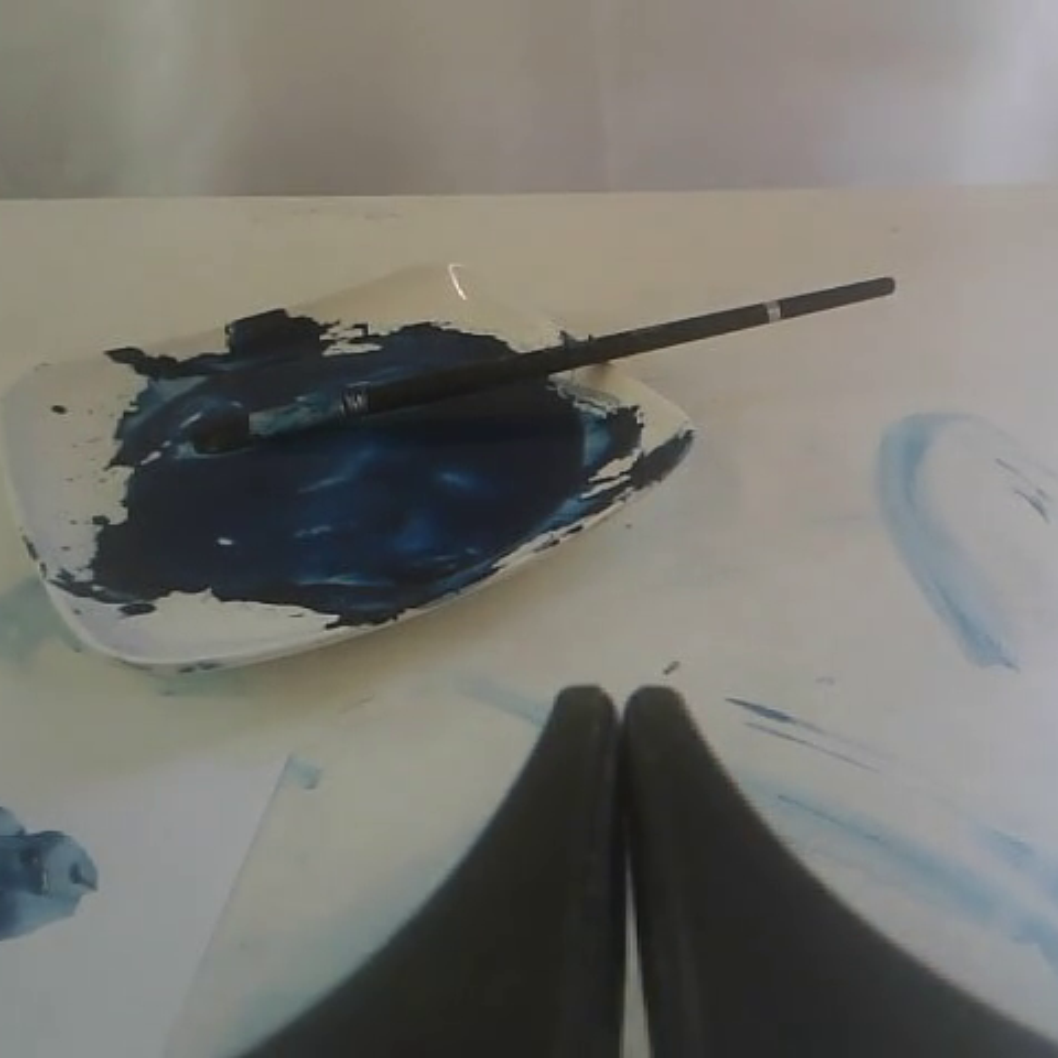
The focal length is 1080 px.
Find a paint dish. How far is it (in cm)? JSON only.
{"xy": [177, 556], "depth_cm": 40.1}
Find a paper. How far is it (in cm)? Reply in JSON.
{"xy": [56, 937], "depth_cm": 28.1}
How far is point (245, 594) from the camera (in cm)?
38.1
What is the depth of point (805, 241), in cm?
63.1
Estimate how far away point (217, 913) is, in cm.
28.5
